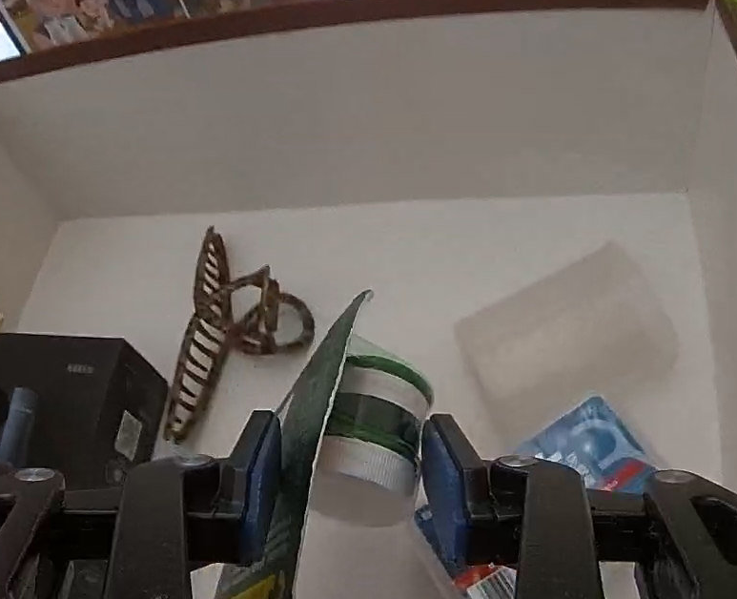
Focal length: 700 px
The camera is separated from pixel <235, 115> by 29.7 centimeters.
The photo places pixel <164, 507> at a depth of 8.3 centimeters.
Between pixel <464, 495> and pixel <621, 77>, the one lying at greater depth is pixel <621, 77>.
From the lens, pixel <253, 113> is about 29.4 centimeters away.
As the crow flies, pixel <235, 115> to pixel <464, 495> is 23.4 centimeters.
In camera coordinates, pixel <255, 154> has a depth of 31.6 centimeters.
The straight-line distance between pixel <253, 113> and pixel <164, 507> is 23.6 centimeters.
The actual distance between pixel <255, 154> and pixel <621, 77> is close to 16.2 centimeters.
